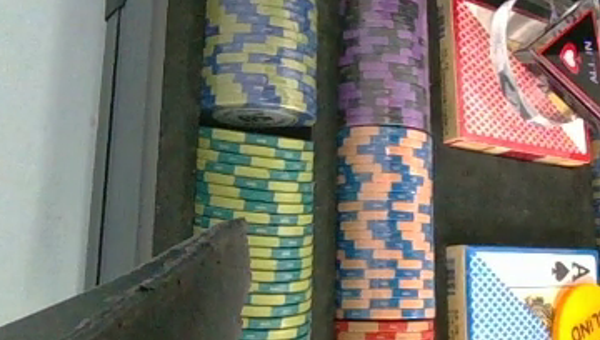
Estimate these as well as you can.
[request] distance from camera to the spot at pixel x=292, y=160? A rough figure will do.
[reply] 9 in
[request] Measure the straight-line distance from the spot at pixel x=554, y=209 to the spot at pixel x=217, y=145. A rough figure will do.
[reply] 7 in
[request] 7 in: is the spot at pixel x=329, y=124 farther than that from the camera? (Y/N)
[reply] Y
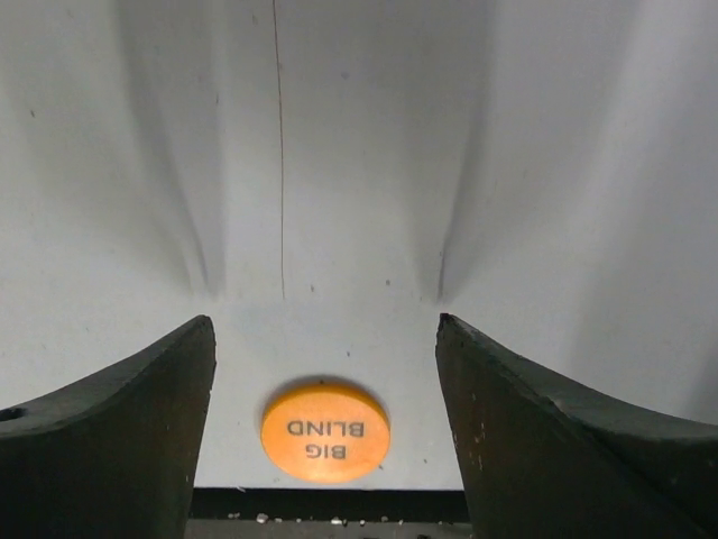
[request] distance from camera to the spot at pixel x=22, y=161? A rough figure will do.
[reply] 5 in
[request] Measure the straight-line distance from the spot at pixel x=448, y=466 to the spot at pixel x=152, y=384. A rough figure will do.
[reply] 5 in
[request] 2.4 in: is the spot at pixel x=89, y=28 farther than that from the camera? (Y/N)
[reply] Y
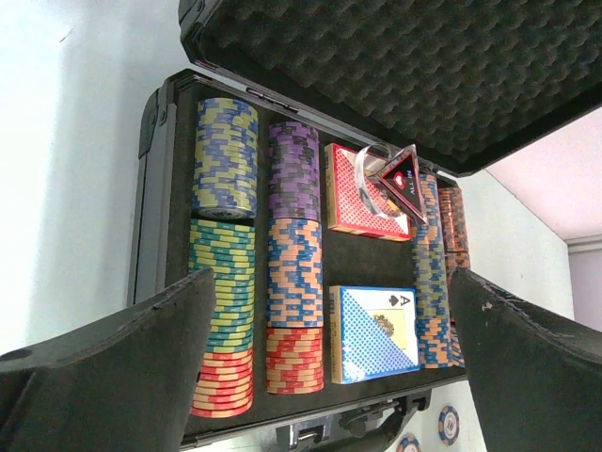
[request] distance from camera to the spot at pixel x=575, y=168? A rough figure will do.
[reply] 23 in
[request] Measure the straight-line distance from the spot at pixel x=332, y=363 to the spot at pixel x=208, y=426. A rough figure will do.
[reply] 4 in
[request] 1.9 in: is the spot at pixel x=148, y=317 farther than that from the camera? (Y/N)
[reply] Y
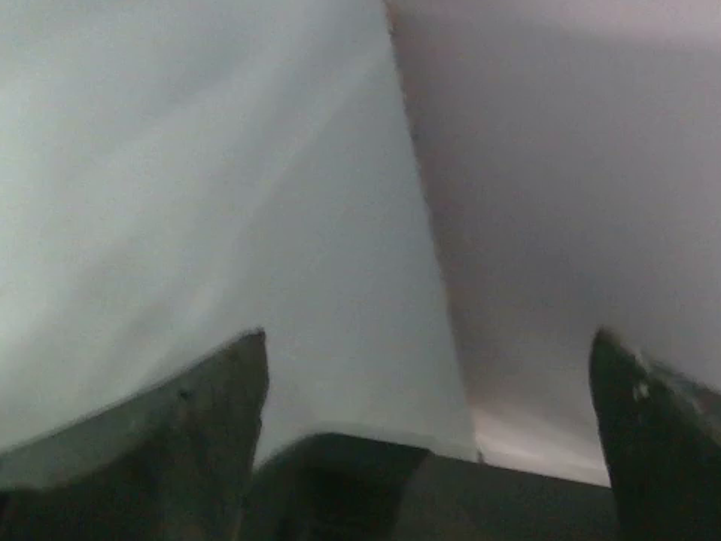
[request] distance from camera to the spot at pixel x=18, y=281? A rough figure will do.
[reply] 6 in
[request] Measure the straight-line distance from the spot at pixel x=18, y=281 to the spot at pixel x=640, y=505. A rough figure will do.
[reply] 6 in
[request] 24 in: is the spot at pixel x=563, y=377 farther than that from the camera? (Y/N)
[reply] N
